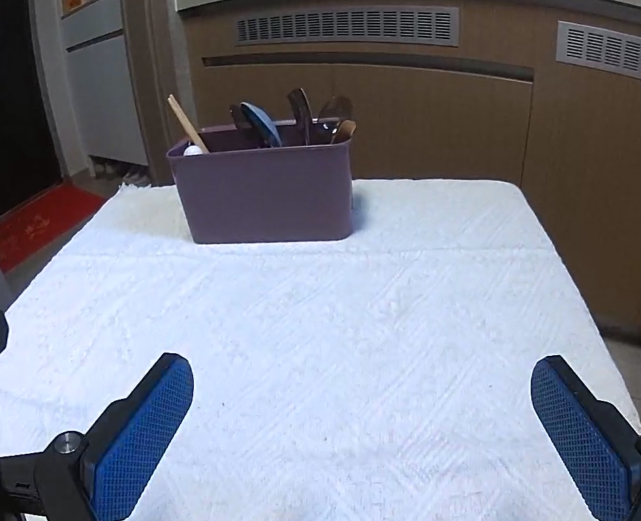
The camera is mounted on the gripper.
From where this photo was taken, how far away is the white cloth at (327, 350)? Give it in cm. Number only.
29.8
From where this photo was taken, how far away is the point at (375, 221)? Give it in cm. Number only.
44.0
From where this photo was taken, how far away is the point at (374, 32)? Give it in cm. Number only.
74.2
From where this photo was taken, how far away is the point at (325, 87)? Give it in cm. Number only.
88.1
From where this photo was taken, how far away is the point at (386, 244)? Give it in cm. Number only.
40.3
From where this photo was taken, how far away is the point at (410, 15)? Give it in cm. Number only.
68.0
